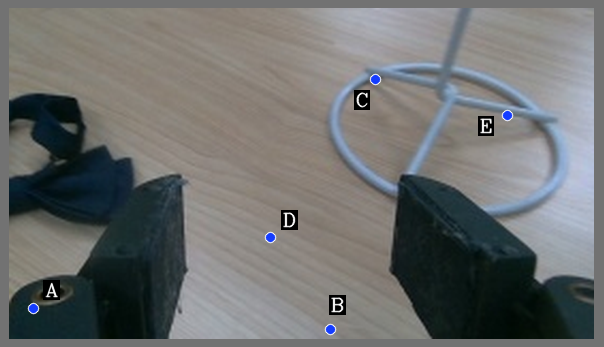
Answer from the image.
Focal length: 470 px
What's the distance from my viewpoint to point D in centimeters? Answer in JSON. {"value_cm": 22.8}
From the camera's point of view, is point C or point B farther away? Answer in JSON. {"value": "point C"}
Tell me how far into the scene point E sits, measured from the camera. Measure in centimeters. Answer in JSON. {"value_cm": 30.8}
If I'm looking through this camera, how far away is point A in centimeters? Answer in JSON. {"value_cm": 6.0}
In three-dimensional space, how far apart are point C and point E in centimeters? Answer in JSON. {"value_cm": 8.7}
